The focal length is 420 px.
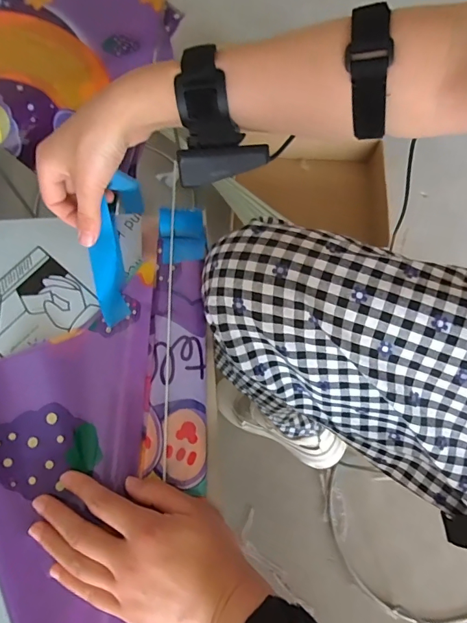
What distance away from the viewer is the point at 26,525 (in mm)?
322

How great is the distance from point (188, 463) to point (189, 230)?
0.21 meters

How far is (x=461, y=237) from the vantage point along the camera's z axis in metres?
1.03

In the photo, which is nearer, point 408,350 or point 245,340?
point 408,350

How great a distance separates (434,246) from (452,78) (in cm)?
89.8

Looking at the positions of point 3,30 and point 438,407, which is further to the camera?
point 3,30

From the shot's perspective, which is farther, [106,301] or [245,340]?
[106,301]

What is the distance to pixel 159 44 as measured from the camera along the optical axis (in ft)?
1.74

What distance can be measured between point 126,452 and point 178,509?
65 millimetres

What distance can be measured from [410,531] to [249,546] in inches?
10.69

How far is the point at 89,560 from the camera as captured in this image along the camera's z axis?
29.8 centimetres

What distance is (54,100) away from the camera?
0.50 meters

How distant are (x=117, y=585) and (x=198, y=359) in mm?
169

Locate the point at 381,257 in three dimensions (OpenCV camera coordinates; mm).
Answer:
(106, -38, 303)

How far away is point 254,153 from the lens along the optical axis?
0.32 m

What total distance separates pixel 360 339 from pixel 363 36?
18.9cm

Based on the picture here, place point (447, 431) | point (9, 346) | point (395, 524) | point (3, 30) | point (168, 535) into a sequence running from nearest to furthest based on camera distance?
1. point (168, 535)
2. point (447, 431)
3. point (9, 346)
4. point (3, 30)
5. point (395, 524)

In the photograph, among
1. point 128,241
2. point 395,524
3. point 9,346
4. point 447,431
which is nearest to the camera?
point 447,431

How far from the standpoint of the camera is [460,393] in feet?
0.99

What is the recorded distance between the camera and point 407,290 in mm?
291

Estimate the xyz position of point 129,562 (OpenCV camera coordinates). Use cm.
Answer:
(-7.1, 17.2, 28.9)

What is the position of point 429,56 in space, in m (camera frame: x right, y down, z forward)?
(0.112, -0.145, 0.242)

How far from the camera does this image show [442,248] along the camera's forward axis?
105.3 cm
